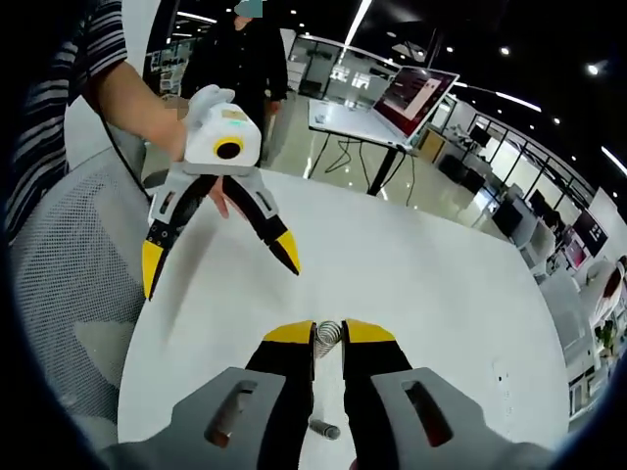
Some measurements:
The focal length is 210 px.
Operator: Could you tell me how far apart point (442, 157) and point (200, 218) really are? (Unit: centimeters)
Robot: It's about 508.6 cm.
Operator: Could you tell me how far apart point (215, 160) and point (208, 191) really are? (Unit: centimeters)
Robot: It's about 5.7 cm.
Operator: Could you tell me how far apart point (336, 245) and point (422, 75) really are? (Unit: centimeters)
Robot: It's about 56.2 cm.
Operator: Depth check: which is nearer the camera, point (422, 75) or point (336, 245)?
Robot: Looks like point (336, 245).
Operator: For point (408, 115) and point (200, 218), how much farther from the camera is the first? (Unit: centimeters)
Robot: Something like 15.2 cm.
